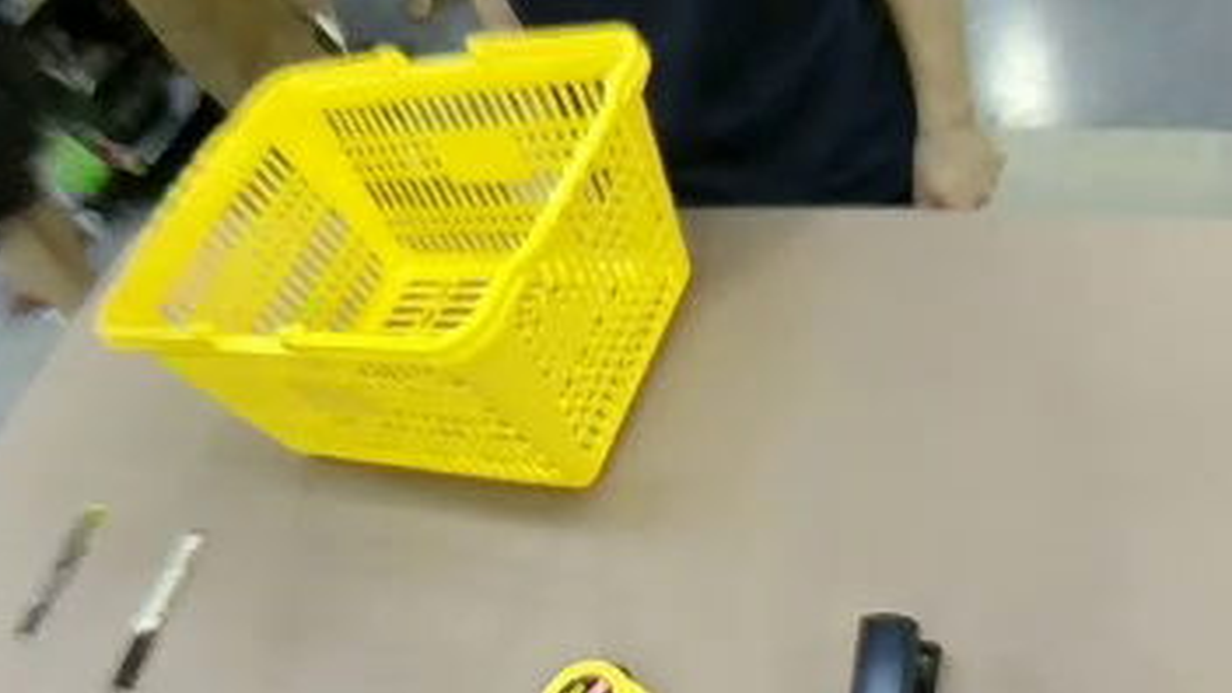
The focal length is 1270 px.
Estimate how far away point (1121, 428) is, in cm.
67.1
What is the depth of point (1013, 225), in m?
0.789
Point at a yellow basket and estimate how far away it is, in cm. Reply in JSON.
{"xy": [421, 267], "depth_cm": 100.4}
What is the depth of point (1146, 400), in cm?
67.4
